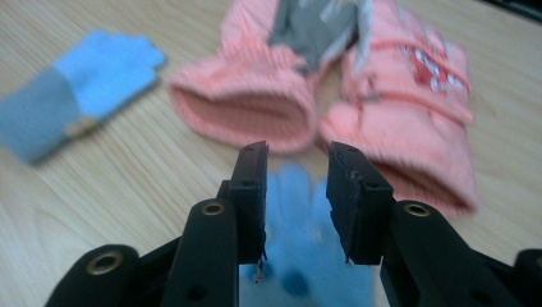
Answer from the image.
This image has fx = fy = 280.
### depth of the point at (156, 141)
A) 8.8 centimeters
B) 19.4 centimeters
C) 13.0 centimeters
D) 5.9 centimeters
B

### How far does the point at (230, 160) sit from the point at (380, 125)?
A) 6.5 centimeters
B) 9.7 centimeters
B

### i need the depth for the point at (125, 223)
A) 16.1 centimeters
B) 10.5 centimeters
A

